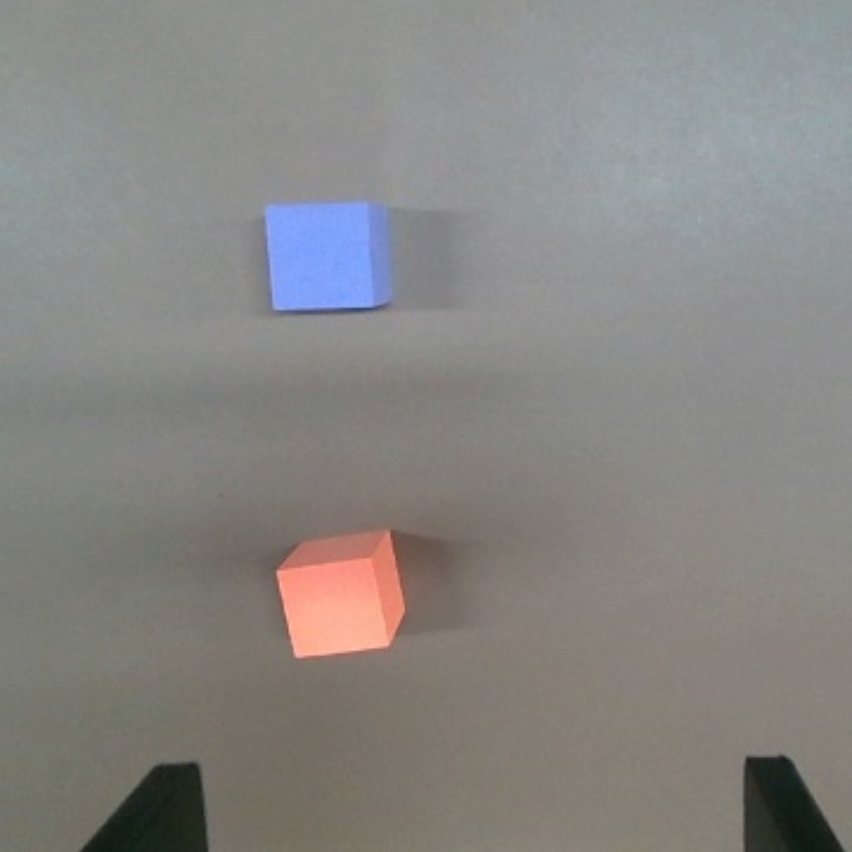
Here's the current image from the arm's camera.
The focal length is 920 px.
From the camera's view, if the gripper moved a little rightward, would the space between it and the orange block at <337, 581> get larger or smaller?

Larger.

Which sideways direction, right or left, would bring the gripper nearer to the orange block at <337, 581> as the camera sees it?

Left.

